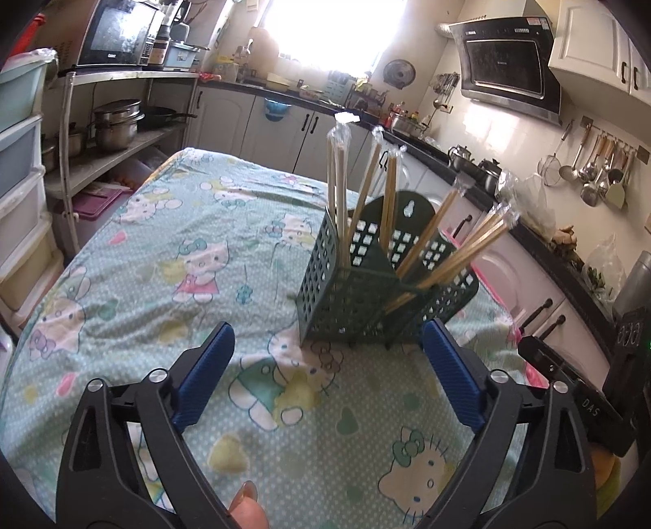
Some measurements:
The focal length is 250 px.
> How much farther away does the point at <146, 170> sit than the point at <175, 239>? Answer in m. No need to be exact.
0.69
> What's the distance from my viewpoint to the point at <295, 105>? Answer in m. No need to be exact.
1.43
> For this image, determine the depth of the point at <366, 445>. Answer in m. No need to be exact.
0.18
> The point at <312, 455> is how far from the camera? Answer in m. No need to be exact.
0.16
